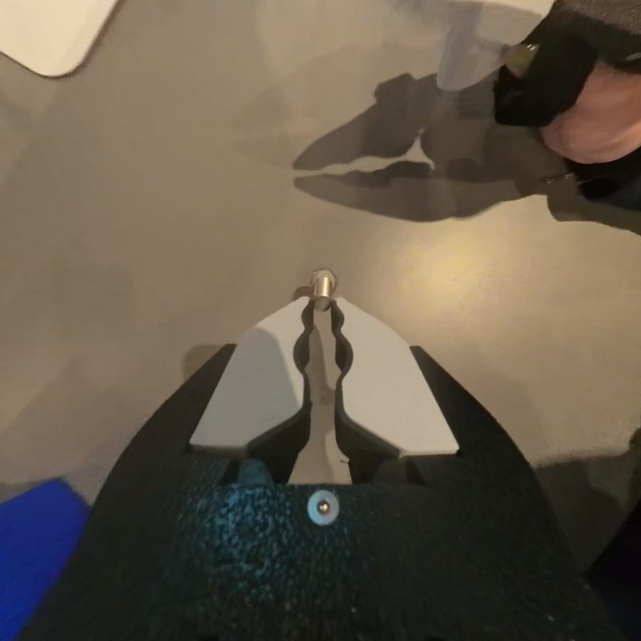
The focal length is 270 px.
Prompt: The surface at 609,141: how much farther than the surface at 161,566? I need it in cm. Format: JSON
Response: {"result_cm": 9.4}

Prompt: The surface at 134,325 — depth? I need it in cm. Format: JSON
Response: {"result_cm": 20.7}

Prompt: The surface at 515,34 is how far from the camera? I need it in cm. Format: JSON
Response: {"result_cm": 9.2}

